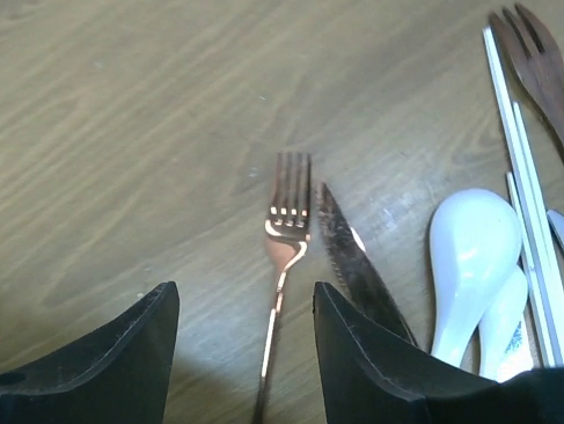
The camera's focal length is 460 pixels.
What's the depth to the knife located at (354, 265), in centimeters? 24.3
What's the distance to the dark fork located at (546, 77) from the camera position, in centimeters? 24.5
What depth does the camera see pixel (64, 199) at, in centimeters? 26.9
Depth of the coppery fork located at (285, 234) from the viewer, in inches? 9.9
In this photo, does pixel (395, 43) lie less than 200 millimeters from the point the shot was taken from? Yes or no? No.
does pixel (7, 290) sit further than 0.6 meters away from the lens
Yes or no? No.
